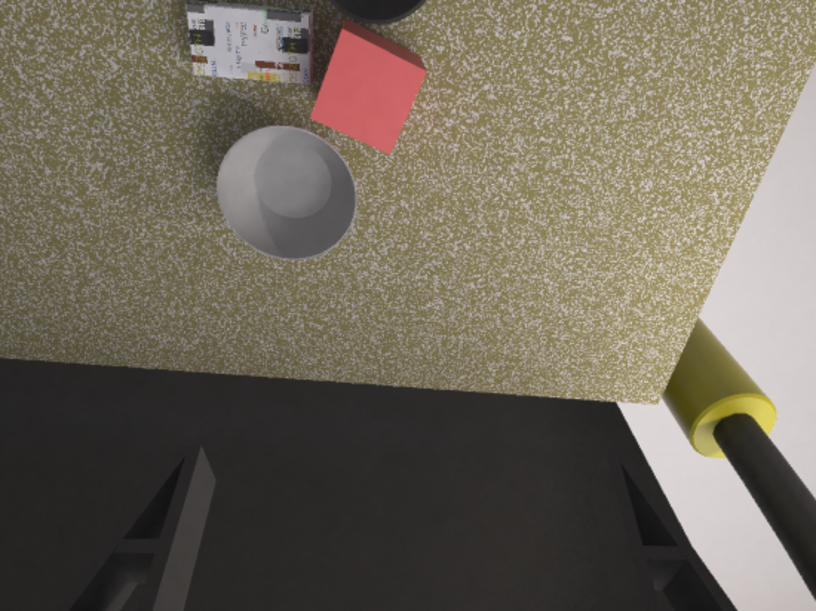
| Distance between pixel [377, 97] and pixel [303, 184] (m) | 0.108 |
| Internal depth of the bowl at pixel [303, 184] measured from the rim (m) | 0.034 |
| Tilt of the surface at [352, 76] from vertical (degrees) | 90 |
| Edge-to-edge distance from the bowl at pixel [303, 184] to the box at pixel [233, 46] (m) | 0.028 |
